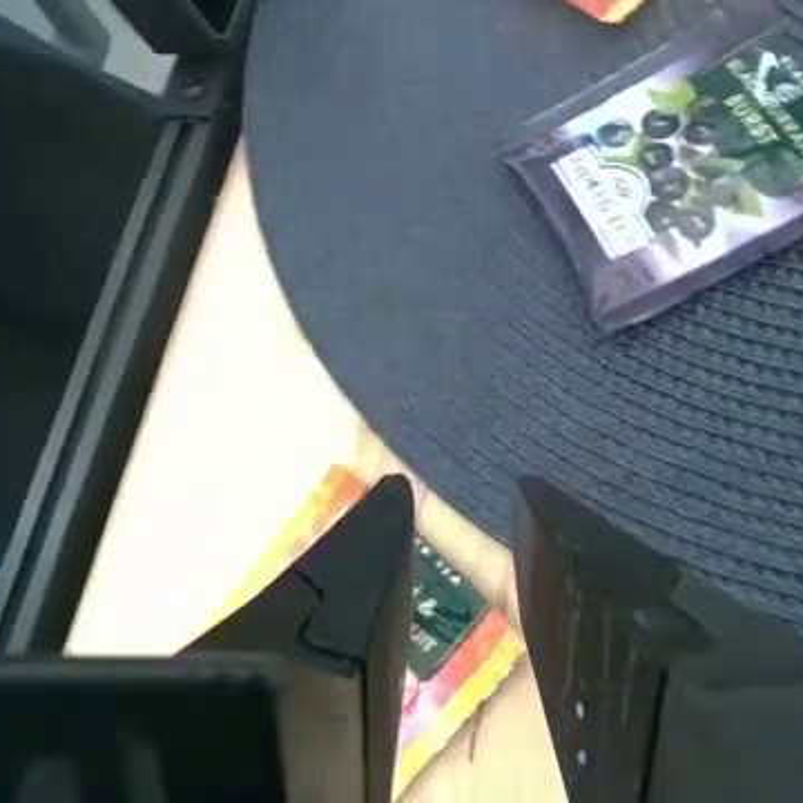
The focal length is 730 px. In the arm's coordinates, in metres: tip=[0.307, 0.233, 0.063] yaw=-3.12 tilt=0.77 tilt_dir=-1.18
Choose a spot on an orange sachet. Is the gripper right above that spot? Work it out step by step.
Orange sachet: at (447, 647)
Spot straight below the gripper: (543, 567)
Offset right in the image ≈ -0.024 m
Offset up in the image ≈ -0.018 m
Image right, in the arm's axes = (cos(yaw), sin(yaw)) = (cos(-3.12), sin(-3.12)) = (-1.000, -0.022)
Image up, in the arm's axes = (-sin(yaw), cos(yaw)) = (0.022, -1.000)
Move = offset right * image right + offset up * image up = -0.024 * (-1.000, -0.022) + (-0.018) * (0.022, -1.000) = (0.024, 0.019) m
New position = tip + move = (0.307, 0.233) + (0.024, 0.019) = (0.331, 0.252) m
Distance to move = sqrt(0.024^2 + 0.019^2) = 0.031 m
Lined up (within 0.02 m)? 0.031 >= 0.02, so no
